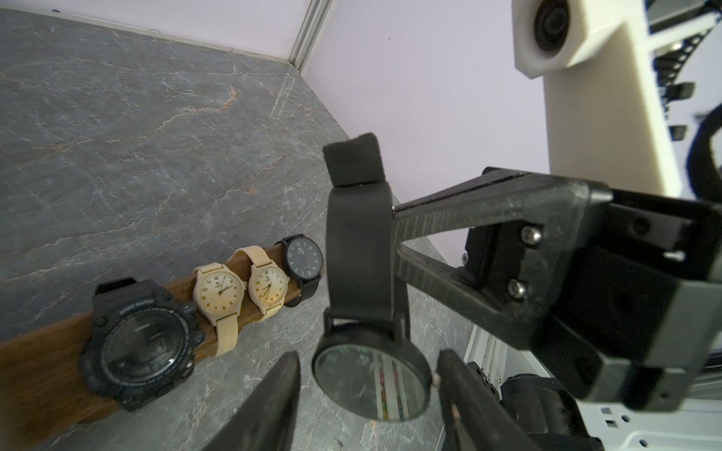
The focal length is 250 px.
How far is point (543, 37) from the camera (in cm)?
8.4
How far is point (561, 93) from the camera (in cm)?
9.7
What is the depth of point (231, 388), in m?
0.230
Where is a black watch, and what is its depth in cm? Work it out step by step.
Position in the image: (369, 380)
Edge pixels: (331, 190), (382, 420)
Span in pixels = sqrt((382 - 331)**2 + (420 - 190)**2) = 236 px
True span ~ 7.4 cm
Depth = focal length * true span / span in pixels = 250 * 7.4 / 236 = 7.8 cm
